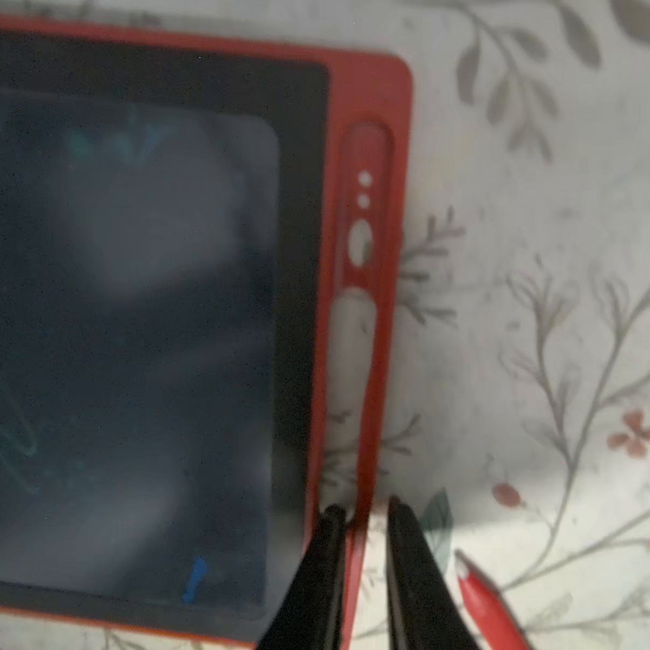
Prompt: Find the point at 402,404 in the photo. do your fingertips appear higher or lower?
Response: lower

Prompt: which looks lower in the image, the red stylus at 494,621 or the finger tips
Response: the red stylus at 494,621

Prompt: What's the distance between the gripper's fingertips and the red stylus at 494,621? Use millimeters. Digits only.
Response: 44

